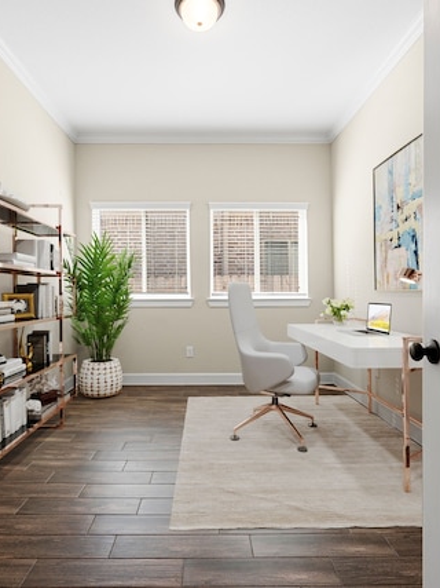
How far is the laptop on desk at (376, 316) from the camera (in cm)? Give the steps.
Edge pixels: (378, 302), (378, 333)
True size ≈ 25.0 cm
Size in the image = 333 − 302 = 31 px
Focal length ≈ 410 px
Depth = focal length × true size ÷ size in the image = 410 × 25.0 ÷ 31 = 330.6 cm
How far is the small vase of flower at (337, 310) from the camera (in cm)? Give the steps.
Edge pixels: (323, 308), (354, 308)
True size ≈ 28.9 cm
Size in the image = 354 − 323 = 31 px
Depth = focal length × true size ÷ size in the image = 410 × 28.9 ÷ 31 = 382.2 cm
